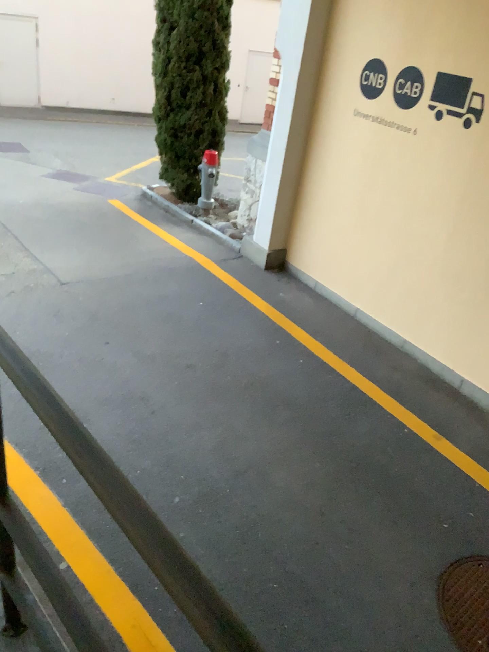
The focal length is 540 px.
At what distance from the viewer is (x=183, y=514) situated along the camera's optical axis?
2.91 metres

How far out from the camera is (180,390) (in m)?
3.88

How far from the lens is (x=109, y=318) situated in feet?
15.0

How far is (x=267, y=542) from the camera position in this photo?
2.85 metres

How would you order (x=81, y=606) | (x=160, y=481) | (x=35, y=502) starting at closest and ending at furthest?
(x=81, y=606), (x=35, y=502), (x=160, y=481)

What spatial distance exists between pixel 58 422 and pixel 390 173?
14.7 feet

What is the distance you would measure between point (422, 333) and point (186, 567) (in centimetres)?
440

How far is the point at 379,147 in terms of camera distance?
4.81 m

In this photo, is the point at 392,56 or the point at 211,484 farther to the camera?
the point at 392,56

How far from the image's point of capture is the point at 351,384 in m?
4.23

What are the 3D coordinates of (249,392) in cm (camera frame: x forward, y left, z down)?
(398, -4, 54)

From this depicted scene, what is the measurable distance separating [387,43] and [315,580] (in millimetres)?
4178

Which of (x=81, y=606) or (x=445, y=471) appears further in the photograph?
(x=445, y=471)

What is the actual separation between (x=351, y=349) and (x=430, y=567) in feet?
6.91

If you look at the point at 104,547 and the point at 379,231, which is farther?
the point at 379,231

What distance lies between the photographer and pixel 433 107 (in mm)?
4238

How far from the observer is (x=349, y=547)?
114 inches

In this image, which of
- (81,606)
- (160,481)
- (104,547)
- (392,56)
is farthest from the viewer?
(392,56)

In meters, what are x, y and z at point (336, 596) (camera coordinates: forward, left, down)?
(2.64, -0.45, 1.34)

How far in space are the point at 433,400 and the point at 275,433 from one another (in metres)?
1.39

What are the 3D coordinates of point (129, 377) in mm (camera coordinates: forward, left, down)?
(3904, 816, 417)

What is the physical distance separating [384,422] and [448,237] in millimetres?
1586

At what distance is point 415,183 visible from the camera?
4516mm
